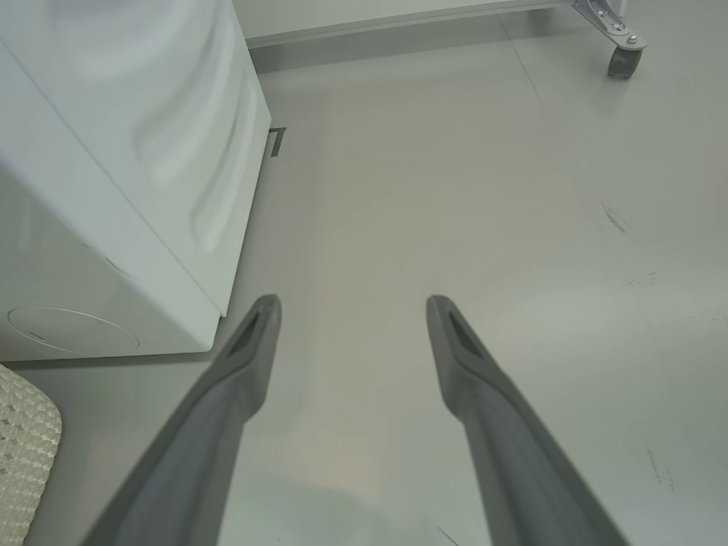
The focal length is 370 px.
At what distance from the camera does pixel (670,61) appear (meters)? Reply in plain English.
Pixel (670,61) is at a depth of 0.679 meters.
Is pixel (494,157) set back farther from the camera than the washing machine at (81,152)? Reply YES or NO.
YES
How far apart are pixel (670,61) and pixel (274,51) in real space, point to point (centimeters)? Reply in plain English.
The actual distance between pixel (670,61) and pixel (274,51) is close to 84.7 centimeters.
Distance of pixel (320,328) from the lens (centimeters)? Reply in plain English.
Pixel (320,328) is at a depth of 41.1 centimeters.
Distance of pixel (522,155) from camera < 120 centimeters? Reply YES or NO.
YES
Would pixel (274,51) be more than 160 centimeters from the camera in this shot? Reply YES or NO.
NO
